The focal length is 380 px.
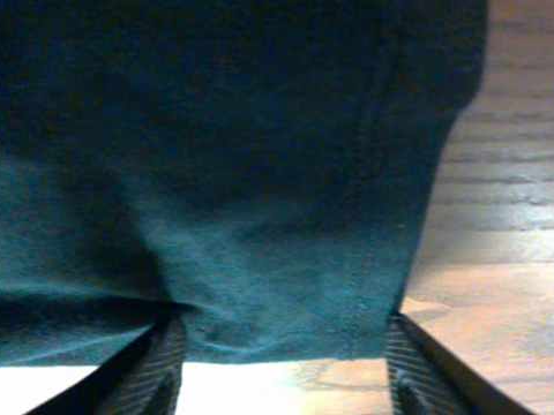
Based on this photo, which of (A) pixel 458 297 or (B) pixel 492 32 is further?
(A) pixel 458 297

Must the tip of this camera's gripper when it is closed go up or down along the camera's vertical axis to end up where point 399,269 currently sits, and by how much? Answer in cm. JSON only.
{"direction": "up", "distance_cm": 1.9}

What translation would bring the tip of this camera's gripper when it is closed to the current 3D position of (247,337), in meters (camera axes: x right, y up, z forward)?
(-0.009, 0.000, 0.006)

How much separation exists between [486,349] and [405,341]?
0.223 feet

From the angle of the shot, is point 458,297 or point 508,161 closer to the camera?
point 508,161

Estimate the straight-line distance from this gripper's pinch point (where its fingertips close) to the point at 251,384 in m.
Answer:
0.034

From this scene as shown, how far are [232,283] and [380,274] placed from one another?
3.6 cm

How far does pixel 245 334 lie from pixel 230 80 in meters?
0.067

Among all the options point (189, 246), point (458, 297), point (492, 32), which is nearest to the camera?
point (492, 32)

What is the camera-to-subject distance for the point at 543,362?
0.459ft

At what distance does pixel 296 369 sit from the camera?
0.116m

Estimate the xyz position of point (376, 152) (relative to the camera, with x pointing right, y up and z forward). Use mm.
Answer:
(19, 11, 72)

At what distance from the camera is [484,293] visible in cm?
10.6

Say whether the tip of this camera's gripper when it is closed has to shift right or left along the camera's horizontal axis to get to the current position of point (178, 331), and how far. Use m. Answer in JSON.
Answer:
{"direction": "left", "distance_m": 0.025}

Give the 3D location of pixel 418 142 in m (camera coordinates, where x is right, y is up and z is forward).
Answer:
(0.027, 0.012, 0.071)

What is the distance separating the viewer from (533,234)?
0.094m

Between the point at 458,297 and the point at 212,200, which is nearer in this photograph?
the point at 212,200

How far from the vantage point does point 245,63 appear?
0.198 feet

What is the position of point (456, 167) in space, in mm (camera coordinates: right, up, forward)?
(37, 8, 76)

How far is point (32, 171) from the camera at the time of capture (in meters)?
0.069

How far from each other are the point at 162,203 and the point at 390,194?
0.047 meters

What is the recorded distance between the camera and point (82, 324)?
91 mm

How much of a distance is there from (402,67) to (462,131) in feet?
0.064

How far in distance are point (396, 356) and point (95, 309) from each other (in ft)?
0.236

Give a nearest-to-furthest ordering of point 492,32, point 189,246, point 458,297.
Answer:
point 492,32
point 189,246
point 458,297

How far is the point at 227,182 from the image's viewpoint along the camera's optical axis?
0.243 ft

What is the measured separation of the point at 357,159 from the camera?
7.3 centimetres
